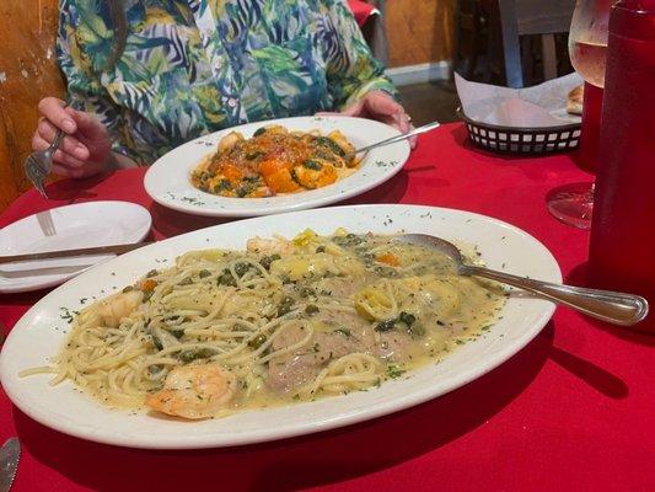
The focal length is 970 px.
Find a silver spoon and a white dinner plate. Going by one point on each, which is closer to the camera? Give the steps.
Silver spoon: pixel (547, 290), depth: about 66.3 cm
White dinner plate: pixel (200, 202), depth: about 88.2 cm
Comparison: 66.3 < 88.2
Closer to the camera: silver spoon
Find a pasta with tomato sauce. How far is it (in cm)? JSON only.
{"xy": [274, 162], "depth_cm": 93.1}
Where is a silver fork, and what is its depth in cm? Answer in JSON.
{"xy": [43, 160], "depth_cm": 97.5}
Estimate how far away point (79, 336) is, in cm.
71.6
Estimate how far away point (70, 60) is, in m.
1.174
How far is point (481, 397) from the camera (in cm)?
65.5
